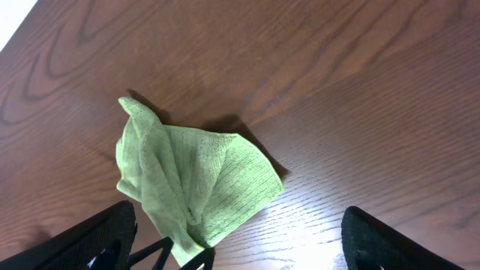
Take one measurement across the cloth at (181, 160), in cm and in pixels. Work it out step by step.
True span ≈ 23.2 cm
Opposite edges: (130, 98), (236, 227)
Apparent span = √((236 − 130)² + (227 − 98)²) = 167 px
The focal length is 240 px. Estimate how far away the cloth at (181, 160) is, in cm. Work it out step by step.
Depth = focal length × true span ÷ apparent span = 240 × 23.2 ÷ 167 = 33.3 cm
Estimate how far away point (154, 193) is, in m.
0.320
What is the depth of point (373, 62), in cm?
23.3
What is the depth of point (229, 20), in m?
0.281
